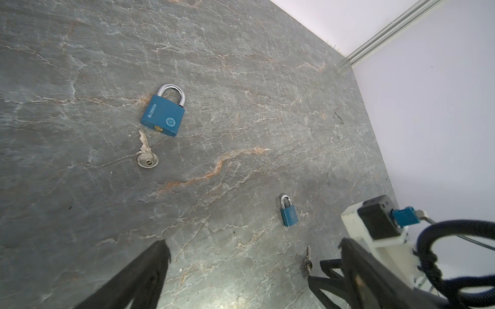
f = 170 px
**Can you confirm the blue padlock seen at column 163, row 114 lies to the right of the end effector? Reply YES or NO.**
NO

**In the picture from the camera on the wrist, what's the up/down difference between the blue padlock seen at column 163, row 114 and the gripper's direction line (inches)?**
1.4 inches up

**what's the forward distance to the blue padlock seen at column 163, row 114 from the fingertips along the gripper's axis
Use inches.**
5.3 inches

